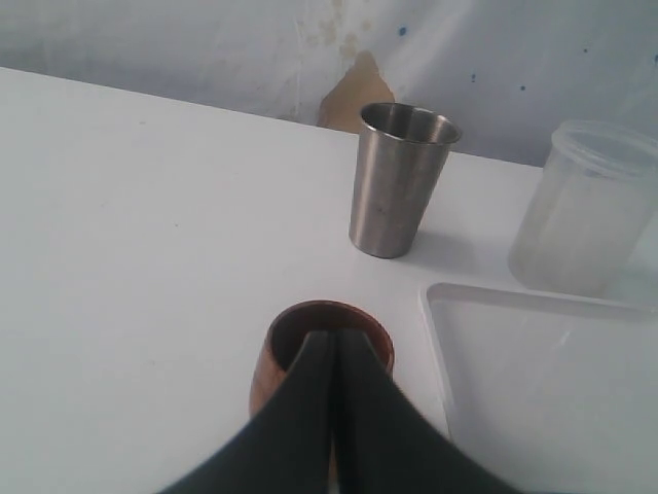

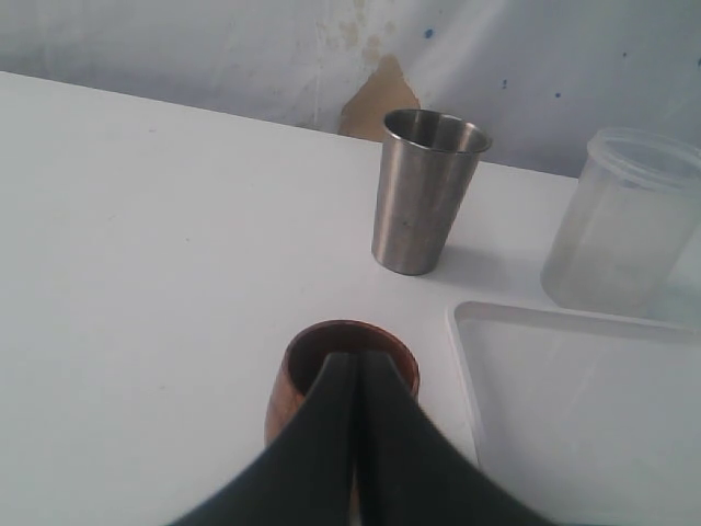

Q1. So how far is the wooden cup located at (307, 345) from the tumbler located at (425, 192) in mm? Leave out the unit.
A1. 185

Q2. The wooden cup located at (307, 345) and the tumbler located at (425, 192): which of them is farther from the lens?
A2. tumbler

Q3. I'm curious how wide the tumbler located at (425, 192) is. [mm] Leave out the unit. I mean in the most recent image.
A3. 70

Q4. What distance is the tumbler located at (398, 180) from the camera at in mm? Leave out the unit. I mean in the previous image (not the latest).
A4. 418

